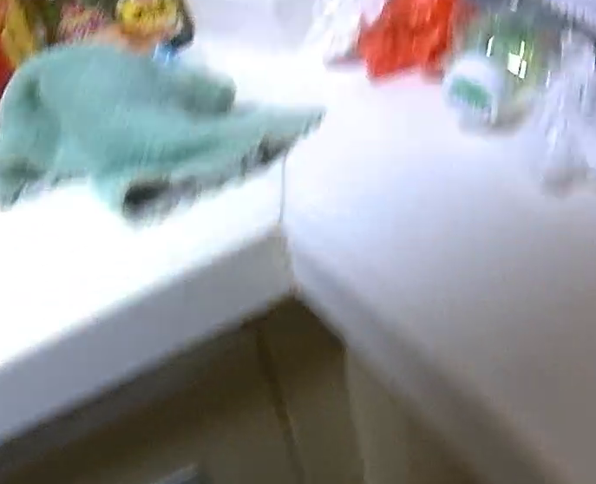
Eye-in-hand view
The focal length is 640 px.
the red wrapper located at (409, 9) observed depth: 40.0 cm
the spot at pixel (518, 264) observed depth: 23.4 cm
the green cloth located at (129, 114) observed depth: 34.4 cm
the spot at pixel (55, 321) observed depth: 26.9 cm
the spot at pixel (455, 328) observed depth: 21.3 cm
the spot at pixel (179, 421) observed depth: 34.0 cm
